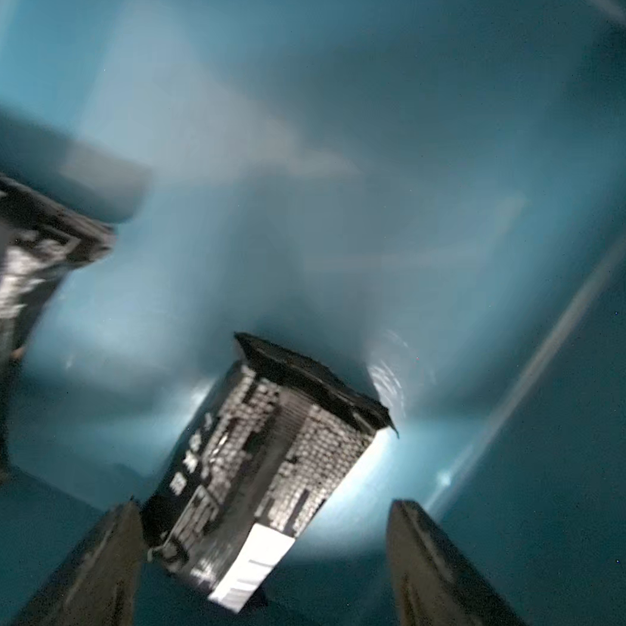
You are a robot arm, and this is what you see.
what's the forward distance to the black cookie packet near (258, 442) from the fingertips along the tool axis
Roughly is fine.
Approximately 21 mm.
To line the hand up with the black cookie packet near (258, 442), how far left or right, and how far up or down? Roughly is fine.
Left 4 mm; up 5 mm.
